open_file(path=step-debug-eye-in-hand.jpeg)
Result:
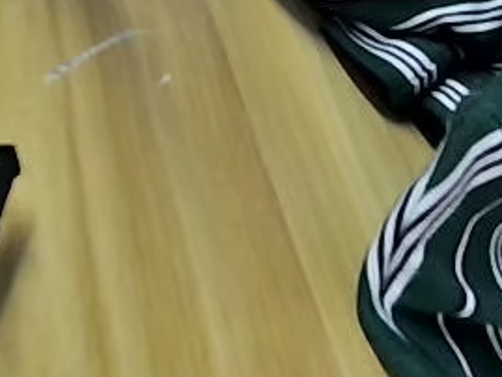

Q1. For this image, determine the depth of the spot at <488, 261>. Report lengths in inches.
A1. That's 5.6 in.

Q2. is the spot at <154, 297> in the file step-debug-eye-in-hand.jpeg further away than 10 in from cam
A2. no

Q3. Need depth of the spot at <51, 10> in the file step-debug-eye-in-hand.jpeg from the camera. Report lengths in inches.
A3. The depth is 5.8 in.

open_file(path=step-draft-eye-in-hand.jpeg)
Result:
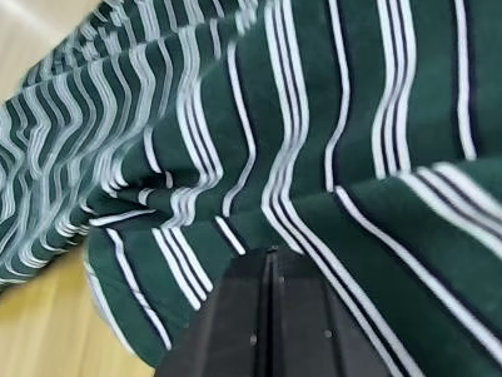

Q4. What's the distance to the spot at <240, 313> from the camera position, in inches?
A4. The spot at <240, 313> sits about 2.7 in away.

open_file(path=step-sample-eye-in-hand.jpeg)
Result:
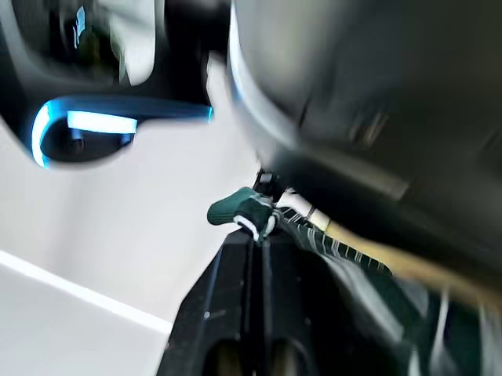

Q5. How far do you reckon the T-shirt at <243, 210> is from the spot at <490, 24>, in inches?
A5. Around 4.8 in, point to point.

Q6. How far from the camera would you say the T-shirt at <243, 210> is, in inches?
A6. Somewhere near 3.7 in.

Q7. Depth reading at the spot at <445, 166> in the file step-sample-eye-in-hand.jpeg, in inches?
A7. I'd say 3.9 in.

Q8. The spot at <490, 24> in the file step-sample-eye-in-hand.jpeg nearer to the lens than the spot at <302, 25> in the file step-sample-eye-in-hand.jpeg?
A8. yes

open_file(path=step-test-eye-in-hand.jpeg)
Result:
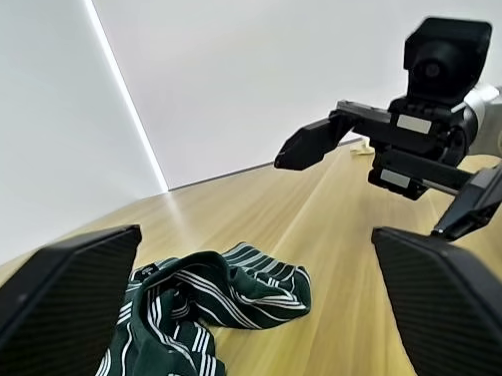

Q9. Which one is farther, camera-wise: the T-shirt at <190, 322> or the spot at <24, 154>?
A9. Probably the spot at <24, 154>.

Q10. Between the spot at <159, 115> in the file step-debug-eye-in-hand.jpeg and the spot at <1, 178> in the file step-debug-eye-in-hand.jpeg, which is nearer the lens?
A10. the spot at <1, 178> in the file step-debug-eye-in-hand.jpeg

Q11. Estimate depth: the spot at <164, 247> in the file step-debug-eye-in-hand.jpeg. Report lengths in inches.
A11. Its depth is about 5.1 in.

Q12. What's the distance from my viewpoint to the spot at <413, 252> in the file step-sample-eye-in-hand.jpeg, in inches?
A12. I'd estimate 4.2 in.

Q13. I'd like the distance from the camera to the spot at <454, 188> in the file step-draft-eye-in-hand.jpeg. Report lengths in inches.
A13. It's 3.9 in away.

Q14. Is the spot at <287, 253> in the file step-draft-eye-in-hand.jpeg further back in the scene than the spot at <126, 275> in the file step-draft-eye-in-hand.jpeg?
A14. no

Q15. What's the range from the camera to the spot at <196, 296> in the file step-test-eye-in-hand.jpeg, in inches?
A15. Its depth is about 9.2 in.

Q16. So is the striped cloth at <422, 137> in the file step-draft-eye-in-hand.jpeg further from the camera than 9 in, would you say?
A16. no

